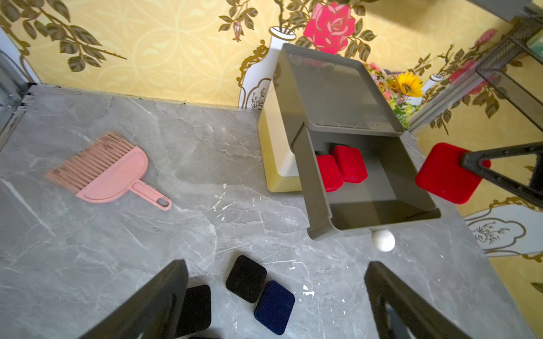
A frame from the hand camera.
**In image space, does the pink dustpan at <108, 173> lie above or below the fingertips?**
above

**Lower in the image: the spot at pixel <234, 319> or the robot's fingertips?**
the spot at pixel <234, 319>

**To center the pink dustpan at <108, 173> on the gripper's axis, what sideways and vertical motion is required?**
30.2 cm to the left and 8.3 cm down

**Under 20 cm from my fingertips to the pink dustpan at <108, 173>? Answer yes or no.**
no

